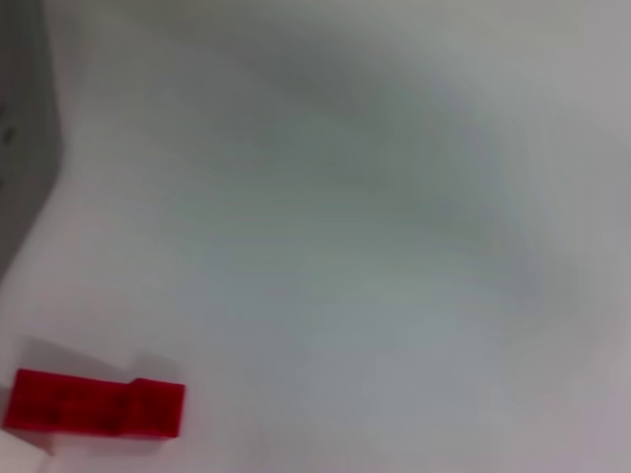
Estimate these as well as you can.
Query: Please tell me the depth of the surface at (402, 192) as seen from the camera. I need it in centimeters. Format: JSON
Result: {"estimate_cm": 24.7}
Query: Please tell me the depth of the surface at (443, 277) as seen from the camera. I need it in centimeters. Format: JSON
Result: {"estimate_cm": 23.5}
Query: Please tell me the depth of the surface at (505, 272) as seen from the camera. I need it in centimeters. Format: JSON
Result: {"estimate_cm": 24.1}
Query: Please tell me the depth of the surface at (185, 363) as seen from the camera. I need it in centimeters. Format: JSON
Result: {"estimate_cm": 20.4}
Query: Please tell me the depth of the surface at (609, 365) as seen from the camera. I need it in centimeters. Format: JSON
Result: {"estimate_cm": 23.3}
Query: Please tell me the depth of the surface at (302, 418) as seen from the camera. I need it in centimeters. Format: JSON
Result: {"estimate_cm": 20.4}
